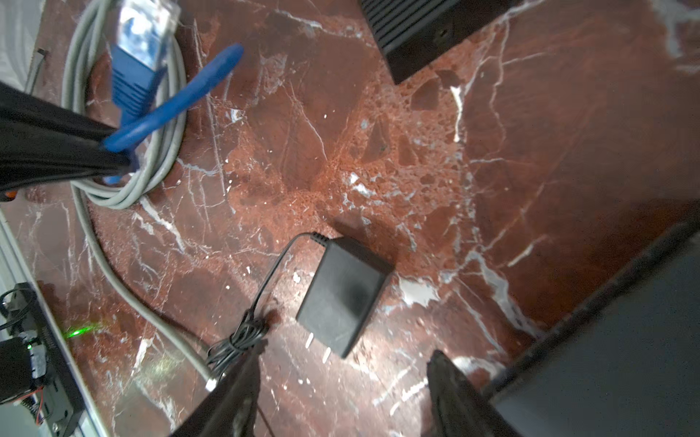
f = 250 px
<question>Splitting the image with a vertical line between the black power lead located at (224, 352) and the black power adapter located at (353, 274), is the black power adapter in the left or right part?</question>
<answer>right</answer>
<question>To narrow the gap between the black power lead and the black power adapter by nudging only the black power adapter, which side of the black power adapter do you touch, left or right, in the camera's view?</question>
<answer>right</answer>
